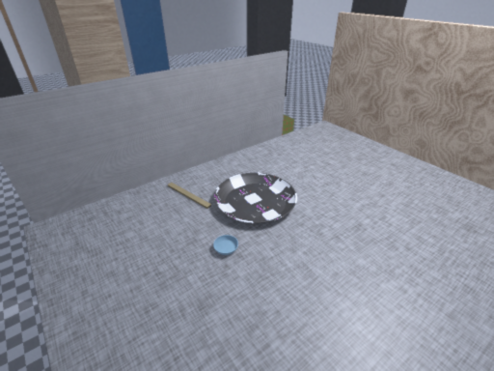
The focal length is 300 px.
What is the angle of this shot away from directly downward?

55°

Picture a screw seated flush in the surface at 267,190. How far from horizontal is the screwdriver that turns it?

89°

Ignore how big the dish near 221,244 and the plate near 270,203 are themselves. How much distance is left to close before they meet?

4.4 centimeters

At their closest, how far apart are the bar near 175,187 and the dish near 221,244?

11.6 centimeters

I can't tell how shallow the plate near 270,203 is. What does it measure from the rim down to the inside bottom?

2.0 centimeters

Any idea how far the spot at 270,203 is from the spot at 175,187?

26.3 centimeters

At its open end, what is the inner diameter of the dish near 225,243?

5.1 centimeters

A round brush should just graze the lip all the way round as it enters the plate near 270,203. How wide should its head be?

20.3 centimeters

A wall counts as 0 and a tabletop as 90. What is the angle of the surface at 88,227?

90°

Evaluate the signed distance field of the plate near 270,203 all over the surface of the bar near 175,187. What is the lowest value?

1.6 centimeters

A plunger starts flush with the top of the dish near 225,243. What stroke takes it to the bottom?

1.1 centimeters

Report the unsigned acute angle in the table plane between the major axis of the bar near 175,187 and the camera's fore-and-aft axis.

51°

